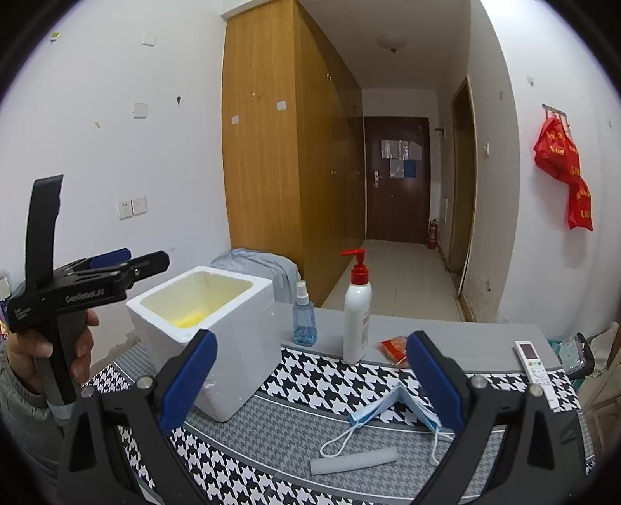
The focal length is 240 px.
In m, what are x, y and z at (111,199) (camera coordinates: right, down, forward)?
(-0.949, -0.310, 0.799)

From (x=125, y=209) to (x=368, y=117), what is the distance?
11.743 feet

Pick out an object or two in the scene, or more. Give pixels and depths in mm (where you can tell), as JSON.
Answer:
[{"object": "remote", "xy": [538, 367]}, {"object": "small blue spray bottle", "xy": [304, 315], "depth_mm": 427}, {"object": "short grey foam tube", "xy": [355, 460], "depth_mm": 206}, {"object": "houndstooth table mat", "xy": [311, 389], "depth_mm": 342}, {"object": "red packet", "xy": [394, 347], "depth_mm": 392}, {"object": "folded blue face mask", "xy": [374, 408], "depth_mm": 263}]

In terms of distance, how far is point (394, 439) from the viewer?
0.237 m

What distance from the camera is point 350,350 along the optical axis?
377mm

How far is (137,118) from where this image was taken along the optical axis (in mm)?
804

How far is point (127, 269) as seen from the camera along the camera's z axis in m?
0.141

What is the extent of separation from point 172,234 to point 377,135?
129.98 inches

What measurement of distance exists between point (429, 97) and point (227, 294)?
13.188 feet

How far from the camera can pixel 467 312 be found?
159.4cm

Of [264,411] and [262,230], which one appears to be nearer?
[264,411]

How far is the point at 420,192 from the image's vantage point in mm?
3302

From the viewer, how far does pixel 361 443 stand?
240 mm

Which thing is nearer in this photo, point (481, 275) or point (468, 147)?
point (481, 275)

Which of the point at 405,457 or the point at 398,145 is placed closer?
the point at 405,457

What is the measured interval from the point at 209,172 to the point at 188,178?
0.624 ft

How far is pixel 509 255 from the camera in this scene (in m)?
0.974

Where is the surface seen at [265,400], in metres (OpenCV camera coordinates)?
(-0.070, 0.209, 0.318)
